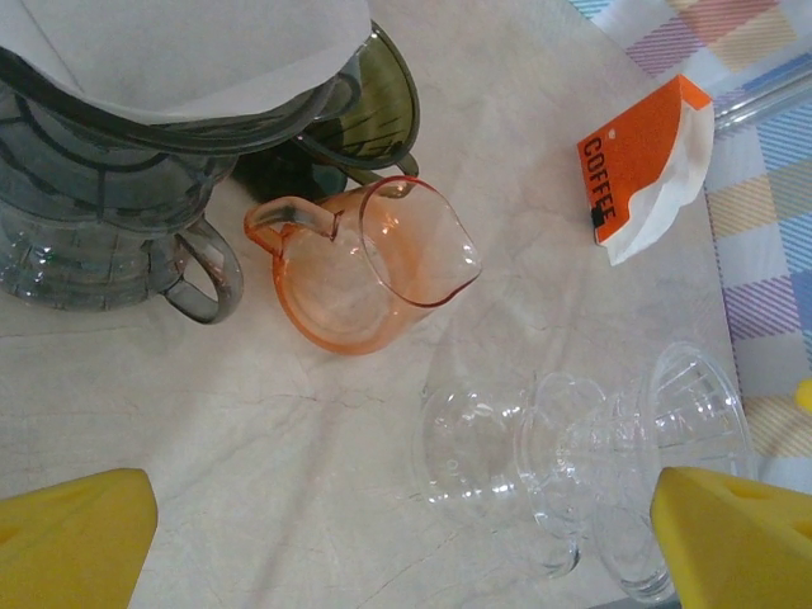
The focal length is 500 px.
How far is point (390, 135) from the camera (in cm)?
29.9
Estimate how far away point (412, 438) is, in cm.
34.4
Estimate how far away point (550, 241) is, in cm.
50.0
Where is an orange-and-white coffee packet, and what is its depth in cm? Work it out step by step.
Position in the image: (643, 164)
Edge pixels: (618, 117), (678, 207)
Size in pixels = sqrt((678 - 618)^2 + (207 - 117)^2) = 108 px
True size ≈ 11.6 cm
Distance from the camera = focal length * true size / size in pixels = 500 * 11.6 / 108 = 53.7 cm
